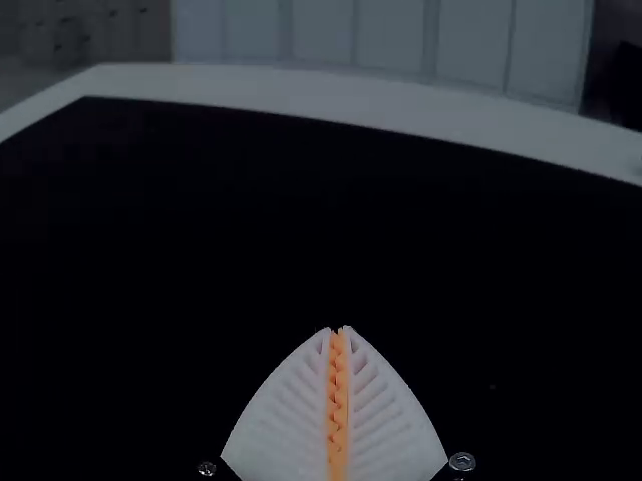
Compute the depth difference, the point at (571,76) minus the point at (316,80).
1.98 metres
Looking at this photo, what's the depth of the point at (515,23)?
2.84 metres
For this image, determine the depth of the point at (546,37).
2.81 metres
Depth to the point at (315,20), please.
3.34 metres
